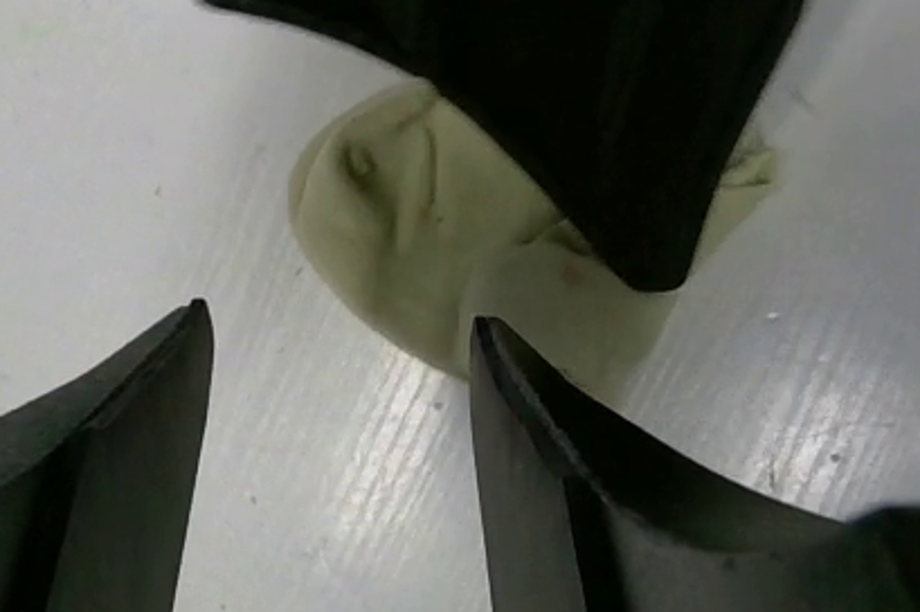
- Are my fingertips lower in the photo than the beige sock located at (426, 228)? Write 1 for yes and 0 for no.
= 1
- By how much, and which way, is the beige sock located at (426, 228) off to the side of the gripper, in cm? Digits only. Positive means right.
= 1.8
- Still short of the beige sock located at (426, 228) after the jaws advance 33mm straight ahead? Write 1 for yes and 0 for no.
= 1
